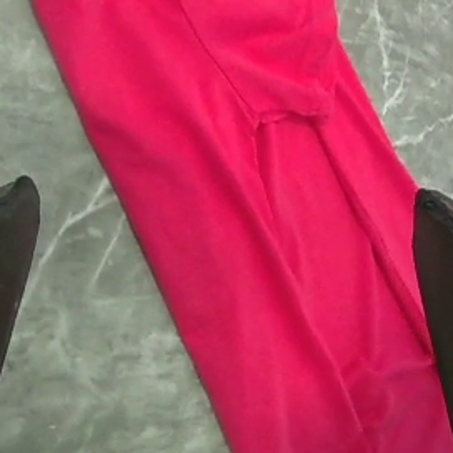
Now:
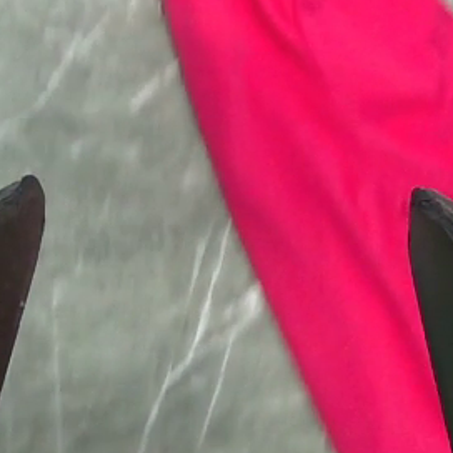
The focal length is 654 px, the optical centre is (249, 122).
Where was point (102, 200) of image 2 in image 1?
[26, 48]
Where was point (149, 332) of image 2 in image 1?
[55, 178]
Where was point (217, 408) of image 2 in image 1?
[111, 263]
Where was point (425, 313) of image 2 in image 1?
on the gripper
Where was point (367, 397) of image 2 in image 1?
[250, 276]
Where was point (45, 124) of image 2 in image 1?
out of view
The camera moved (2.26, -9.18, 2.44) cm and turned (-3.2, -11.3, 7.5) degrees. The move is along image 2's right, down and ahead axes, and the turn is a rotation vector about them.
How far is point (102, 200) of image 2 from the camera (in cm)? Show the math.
In image 1: (26, 48)
Lens distortion: small
Without the rotation = (26, 48) rotated by (3.2, 11.3, -7.5) degrees = (152, 36)
Parallax in y = 36 - 200 = -164 px
Pixels from centre = 36 - 122 = -86 px
Depth = (focal length * move down - pixels from centre * move ahead) / parallax = (654 * (-9.18) - (-86) * 2.44) / (-164) = (-6003.72 - (-209.84)) / (-164) = -5793.88 / (-164) = 35.3 cm
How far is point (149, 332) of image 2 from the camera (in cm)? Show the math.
In image 1: (55, 178)
Lens distortion: small
Without the rotation = (55, 178) rotated by (3.2, 11.3, -7.5) degrees = (196, 156)
Parallax in y = 156 - 332 = -176 px
Pixels from centre = 156 - 122 = 34 px
Depth = (focal length * move down - pixels from centre * move ahead) / parallax = (654 * (-9.18) - 34 * 2.44) / (-176) = (-6003.72 - 82.96) / (-176) = -6086.68 / (-176) = 34.6 cm
